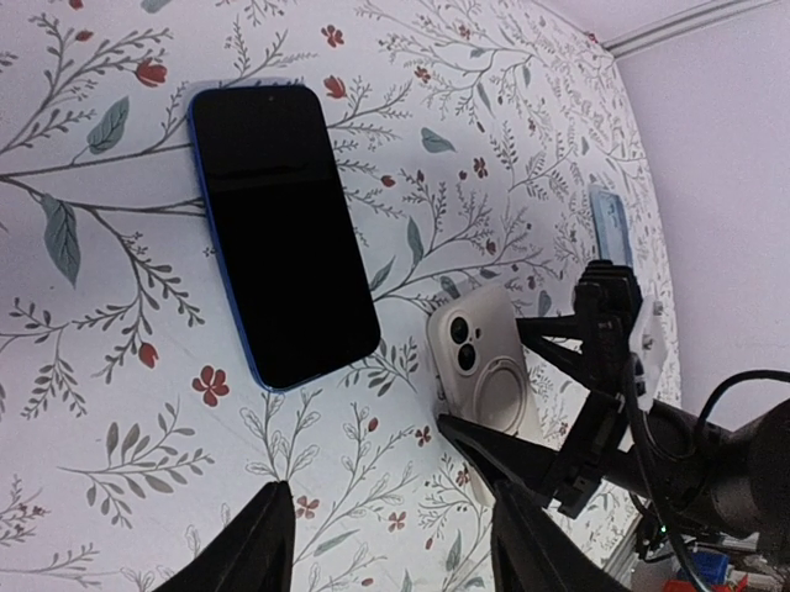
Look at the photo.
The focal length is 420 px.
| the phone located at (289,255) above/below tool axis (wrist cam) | up 1.9 centimeters |
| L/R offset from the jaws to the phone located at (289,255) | left 4.8 centimeters |
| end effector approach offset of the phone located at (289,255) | 11.7 centimeters |
